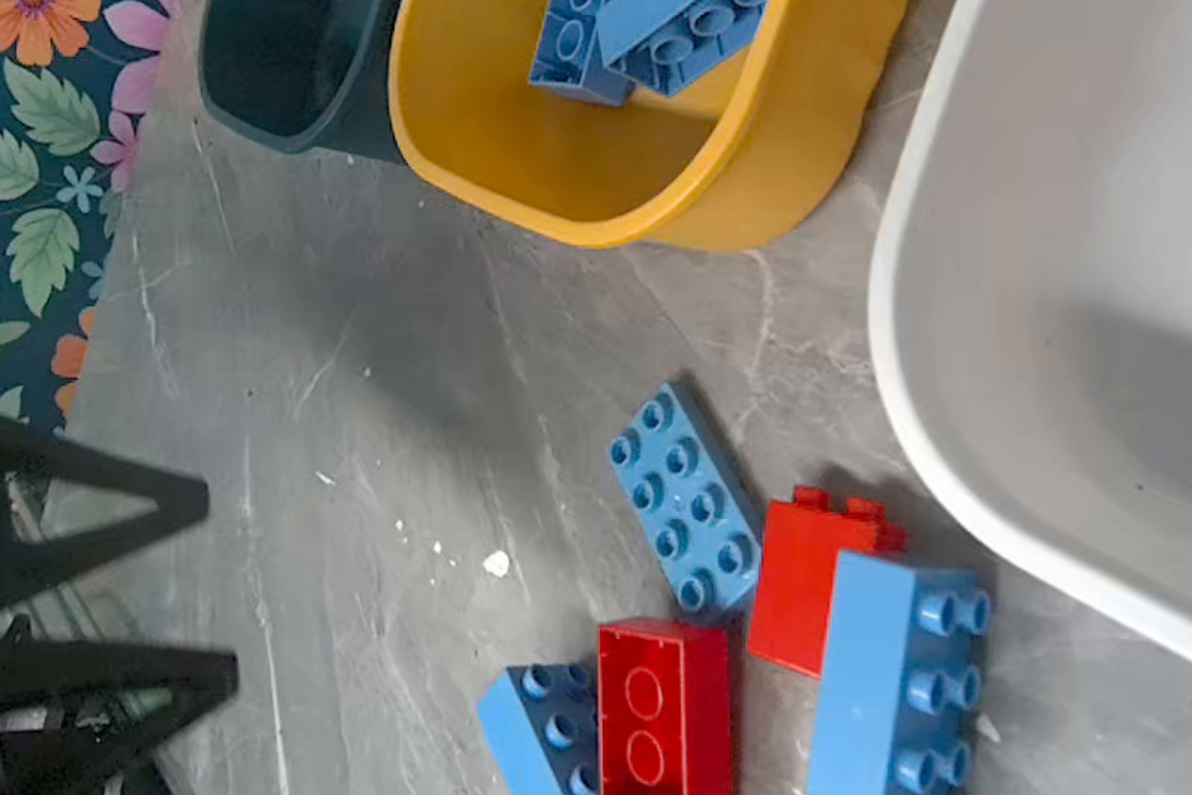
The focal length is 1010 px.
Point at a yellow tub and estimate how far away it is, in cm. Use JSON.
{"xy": [709, 165], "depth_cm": 23.5}
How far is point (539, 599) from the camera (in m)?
0.347
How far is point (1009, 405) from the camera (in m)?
0.205
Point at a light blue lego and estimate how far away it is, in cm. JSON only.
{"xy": [889, 765], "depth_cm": 21.7}
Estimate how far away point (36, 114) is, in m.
0.780
